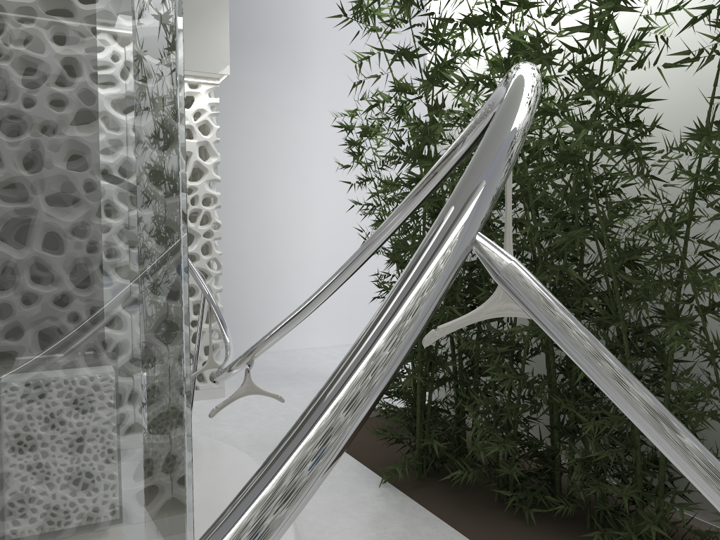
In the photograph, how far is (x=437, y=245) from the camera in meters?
0.76

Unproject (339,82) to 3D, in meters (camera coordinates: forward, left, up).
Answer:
(9.18, 0.31, 2.76)

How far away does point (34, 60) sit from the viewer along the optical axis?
4.36ft

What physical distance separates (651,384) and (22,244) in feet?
9.65

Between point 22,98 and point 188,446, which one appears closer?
point 22,98

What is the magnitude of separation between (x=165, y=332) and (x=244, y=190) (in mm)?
7329

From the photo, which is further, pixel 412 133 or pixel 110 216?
pixel 412 133

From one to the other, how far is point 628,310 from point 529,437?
1.14 m

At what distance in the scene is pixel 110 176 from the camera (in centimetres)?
140

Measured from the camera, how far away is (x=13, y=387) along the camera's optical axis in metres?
1.34

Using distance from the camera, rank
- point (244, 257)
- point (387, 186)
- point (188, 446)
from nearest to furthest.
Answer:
1. point (188, 446)
2. point (387, 186)
3. point (244, 257)

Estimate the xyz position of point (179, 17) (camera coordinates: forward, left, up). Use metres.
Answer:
(1.46, 0.42, 0.59)

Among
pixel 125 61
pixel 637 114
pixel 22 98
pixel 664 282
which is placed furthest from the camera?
pixel 637 114

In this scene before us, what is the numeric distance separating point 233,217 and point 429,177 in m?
6.84

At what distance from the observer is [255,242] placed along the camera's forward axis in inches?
343

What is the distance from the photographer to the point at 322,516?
11.7 ft

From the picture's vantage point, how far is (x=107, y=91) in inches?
54.9

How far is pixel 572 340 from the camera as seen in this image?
74 cm

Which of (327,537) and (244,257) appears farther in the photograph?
(244,257)

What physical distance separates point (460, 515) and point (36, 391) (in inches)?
114

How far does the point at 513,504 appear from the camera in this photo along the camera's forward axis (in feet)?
11.7

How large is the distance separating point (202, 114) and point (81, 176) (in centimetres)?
501

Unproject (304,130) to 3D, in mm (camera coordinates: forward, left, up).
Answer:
(8971, 794, 2008)
